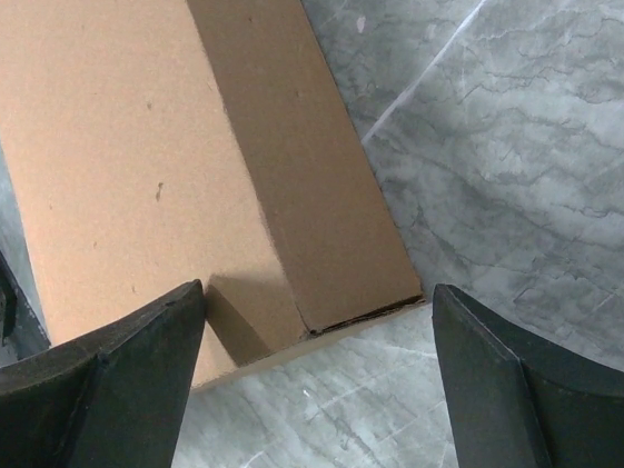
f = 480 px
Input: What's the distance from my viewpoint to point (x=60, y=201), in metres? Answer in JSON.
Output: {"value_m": 0.22}
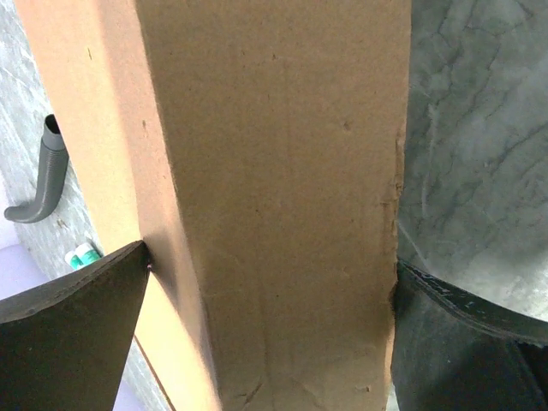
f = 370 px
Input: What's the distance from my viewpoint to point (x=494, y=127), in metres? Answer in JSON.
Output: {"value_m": 0.13}
